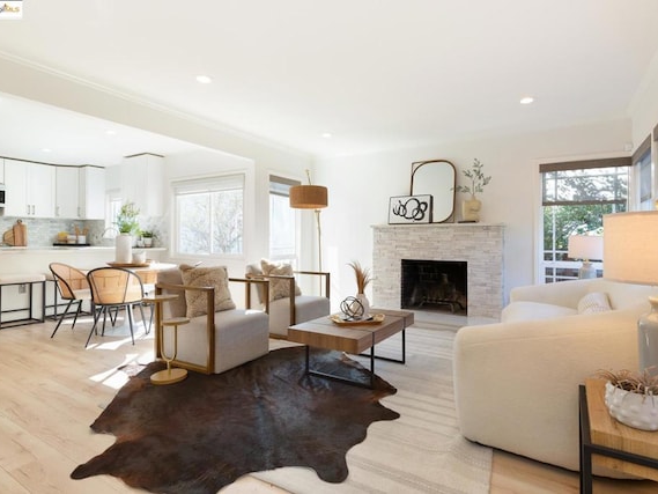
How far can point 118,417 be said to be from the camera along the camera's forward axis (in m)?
2.49

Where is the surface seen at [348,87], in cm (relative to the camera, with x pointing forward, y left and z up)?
(369, -19, 153)

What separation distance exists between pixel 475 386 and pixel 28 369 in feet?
12.0

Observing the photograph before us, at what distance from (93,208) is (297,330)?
6.29m

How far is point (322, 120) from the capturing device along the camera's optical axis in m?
4.76

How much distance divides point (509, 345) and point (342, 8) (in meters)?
2.24

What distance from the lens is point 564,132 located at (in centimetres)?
485

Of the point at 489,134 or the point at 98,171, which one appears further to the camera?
the point at 98,171

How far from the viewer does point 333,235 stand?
6.62 m

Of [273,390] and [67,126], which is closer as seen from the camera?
[273,390]

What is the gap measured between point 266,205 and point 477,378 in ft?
14.1

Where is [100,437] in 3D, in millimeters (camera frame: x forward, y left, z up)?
(2245, 1321, -1102)

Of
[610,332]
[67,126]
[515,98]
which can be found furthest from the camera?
[67,126]

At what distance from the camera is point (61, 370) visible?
3354mm

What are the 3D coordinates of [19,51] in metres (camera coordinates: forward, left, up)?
(3.02, 2.40, 1.51)

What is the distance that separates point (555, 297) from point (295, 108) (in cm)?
331

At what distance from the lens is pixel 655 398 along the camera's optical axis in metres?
1.35

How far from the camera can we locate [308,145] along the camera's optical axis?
5999mm

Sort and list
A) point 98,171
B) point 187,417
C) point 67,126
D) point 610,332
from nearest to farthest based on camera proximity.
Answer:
1. point 610,332
2. point 187,417
3. point 67,126
4. point 98,171

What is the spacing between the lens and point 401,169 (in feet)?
19.7

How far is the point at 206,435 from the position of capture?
2.25 metres

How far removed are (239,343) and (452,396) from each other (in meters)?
1.84

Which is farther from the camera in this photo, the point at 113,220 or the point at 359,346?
the point at 113,220
